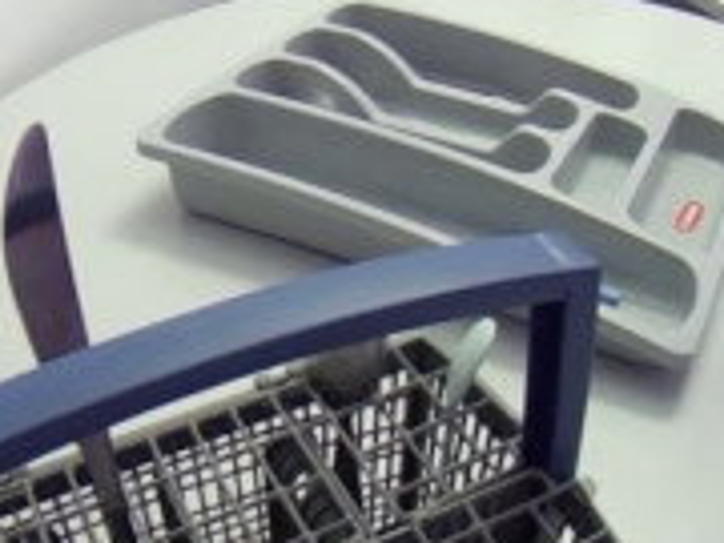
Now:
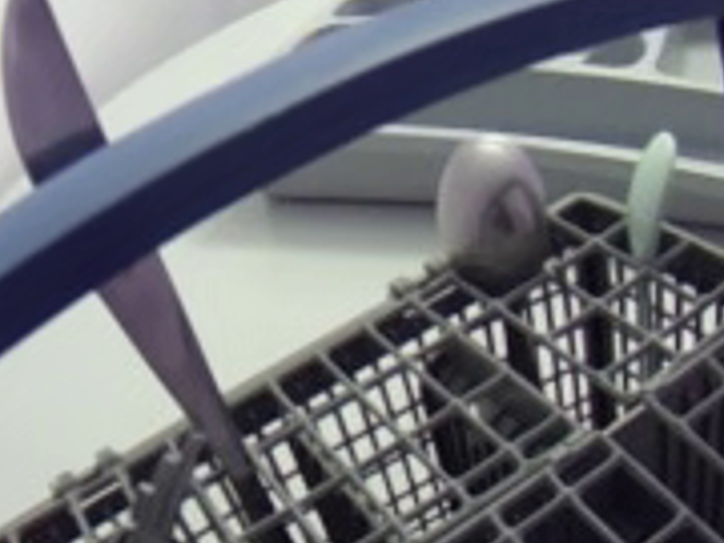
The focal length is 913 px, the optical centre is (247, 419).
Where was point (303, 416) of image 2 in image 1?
[169, 468]
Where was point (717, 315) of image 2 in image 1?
[498, 462]
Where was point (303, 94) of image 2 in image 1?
[207, 355]
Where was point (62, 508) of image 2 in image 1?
out of view
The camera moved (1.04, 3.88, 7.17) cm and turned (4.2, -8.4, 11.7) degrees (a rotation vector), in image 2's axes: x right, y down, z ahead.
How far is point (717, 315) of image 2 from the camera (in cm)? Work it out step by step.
Match in image 1: (498, 462)
Lens distortion: too large to triangulate
Depth by eye ~ 19.2 cm
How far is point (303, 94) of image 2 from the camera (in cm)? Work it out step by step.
Match in image 1: (207, 355)
Lens distortion: too large to triangulate
Depth by eye ~ 10.5 cm
